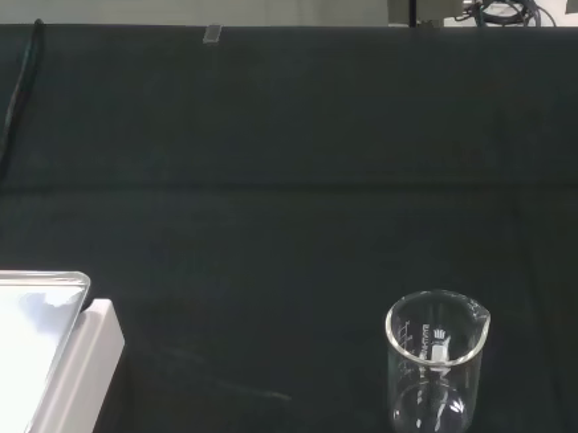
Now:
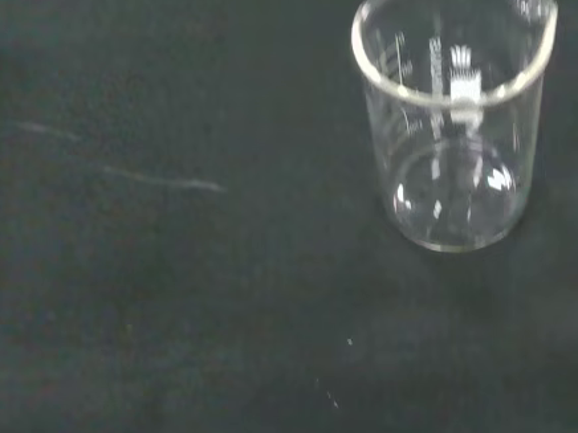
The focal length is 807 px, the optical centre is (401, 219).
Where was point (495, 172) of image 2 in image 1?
[454, 402]
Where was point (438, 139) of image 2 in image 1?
[422, 379]
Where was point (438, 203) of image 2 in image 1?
[419, 419]
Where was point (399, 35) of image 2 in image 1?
[407, 321]
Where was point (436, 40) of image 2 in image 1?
[427, 325]
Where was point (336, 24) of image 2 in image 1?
[363, 302]
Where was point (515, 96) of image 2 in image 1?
[467, 360]
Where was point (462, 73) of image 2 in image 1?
[439, 341]
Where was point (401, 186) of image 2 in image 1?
[398, 405]
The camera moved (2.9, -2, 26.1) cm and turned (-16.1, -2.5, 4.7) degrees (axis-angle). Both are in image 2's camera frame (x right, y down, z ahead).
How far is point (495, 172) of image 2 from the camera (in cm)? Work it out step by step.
Match in image 1: (454, 402)
Lens distortion: small
Corrected for the turn = (454, 402) rotated by (16.1, 2.5, -4.7) degrees = (493, 166)
Shift in y = 166 − 172 = -6 px, too small to triangulate
Estimated depth ≈ 30.4 cm
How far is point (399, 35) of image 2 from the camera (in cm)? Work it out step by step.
Match in image 1: (407, 321)
Lens distortion: small
Corrected for the turn = (407, 321) rotated by (16.1, 2.5, -4.7) degrees = (442, 91)
Shift in y = 91 − 35 = 56 px
Pixels from centre = 91 − 219 = -128 px
Depth = (focal length × move down − pixels from centre × move ahead) ÷ shift = (807 × (-2) − (-128) × 26.1) ÷ 56 = (-1614 − (-3340.8)) ÷ 56 = 1726.8 ÷ 56 = 30.8 cm
